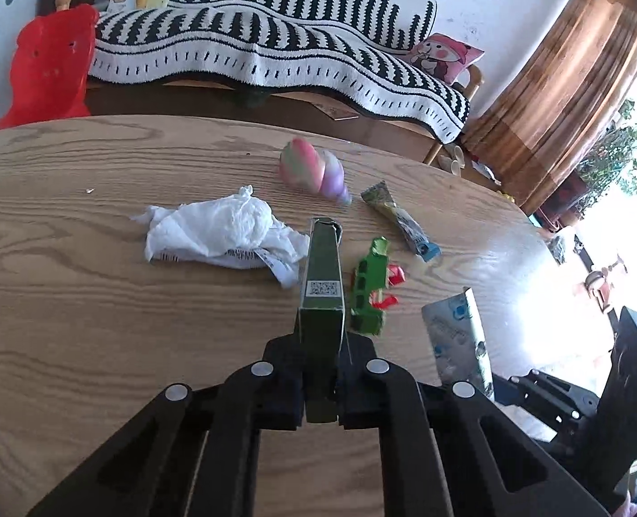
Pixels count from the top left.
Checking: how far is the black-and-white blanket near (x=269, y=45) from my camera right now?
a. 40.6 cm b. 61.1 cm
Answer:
b.
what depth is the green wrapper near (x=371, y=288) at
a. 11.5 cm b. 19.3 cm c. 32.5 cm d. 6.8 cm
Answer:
b.
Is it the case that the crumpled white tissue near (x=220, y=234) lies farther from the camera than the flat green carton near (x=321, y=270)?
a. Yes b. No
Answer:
a.
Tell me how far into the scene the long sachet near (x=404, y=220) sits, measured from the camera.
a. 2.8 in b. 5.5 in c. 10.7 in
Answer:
c.
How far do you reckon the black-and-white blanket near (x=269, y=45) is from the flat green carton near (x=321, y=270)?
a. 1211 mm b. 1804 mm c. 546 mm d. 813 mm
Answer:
d.
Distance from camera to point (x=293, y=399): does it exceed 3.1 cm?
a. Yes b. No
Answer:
a.
